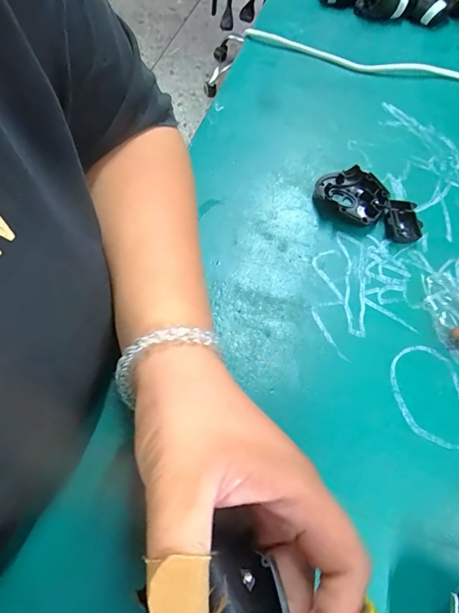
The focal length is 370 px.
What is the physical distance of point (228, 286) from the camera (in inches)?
11.06

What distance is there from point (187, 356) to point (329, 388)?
0.401 ft

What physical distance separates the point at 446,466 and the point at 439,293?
12.6 centimetres

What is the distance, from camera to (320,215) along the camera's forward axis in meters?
0.319

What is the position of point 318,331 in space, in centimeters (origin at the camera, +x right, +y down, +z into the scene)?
(6.5, 1.8, 26.7)

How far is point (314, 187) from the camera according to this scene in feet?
1.070

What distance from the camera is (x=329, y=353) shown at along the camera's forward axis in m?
0.260

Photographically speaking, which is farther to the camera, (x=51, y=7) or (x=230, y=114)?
(x=230, y=114)

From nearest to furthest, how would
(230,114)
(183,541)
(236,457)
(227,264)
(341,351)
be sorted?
(183,541) < (236,457) < (341,351) < (227,264) < (230,114)

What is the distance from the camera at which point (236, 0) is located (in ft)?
5.020

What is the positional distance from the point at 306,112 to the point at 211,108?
0.337ft

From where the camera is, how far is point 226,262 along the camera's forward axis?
0.292 m

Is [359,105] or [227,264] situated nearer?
[227,264]

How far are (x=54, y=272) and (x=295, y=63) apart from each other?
15.95 inches

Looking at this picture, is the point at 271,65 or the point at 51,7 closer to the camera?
the point at 51,7

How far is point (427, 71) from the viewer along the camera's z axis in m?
0.423

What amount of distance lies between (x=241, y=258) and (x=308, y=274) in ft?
0.180

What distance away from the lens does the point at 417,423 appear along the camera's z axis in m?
0.237

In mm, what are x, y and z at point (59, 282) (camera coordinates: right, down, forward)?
(-80, -11, 174)

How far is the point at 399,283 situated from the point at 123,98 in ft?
0.775

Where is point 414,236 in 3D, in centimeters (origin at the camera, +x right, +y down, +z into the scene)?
(15.4, -5.8, 30.6)

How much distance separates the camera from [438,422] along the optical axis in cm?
23.8

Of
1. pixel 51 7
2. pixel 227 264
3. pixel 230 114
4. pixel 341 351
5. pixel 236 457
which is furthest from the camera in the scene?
pixel 230 114
